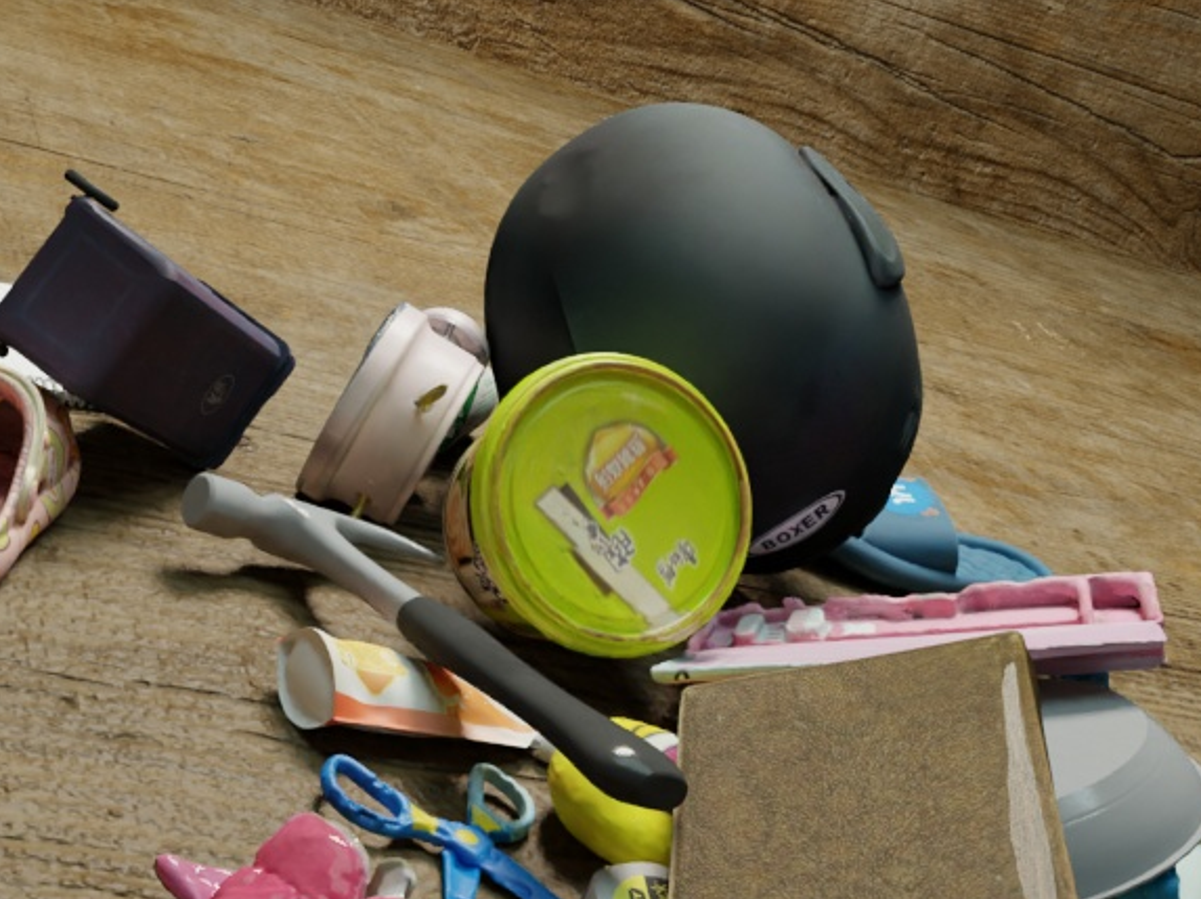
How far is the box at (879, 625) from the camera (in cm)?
93.0
